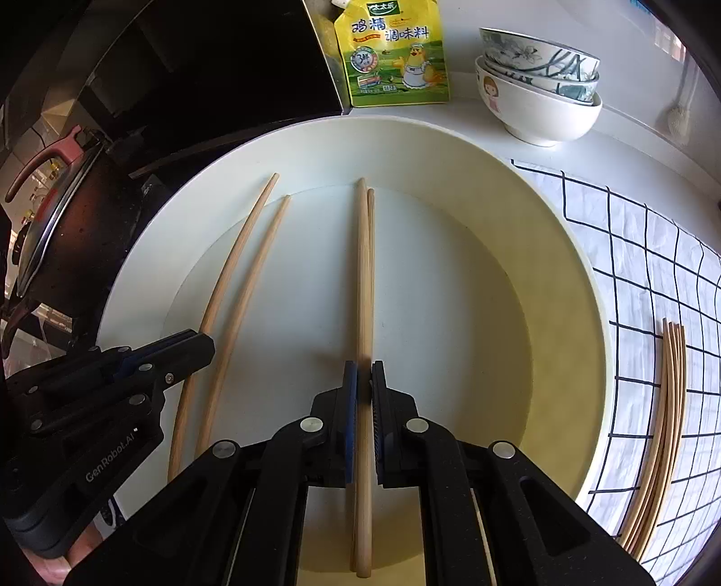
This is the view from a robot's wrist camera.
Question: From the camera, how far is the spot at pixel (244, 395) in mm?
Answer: 149

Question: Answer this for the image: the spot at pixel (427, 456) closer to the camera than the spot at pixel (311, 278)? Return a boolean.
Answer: True

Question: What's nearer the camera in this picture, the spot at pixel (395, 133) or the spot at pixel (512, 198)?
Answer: spot at pixel (512, 198)

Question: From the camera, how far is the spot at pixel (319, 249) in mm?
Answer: 175

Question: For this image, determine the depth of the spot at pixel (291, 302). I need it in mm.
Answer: 165

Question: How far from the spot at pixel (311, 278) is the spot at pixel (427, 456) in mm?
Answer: 129

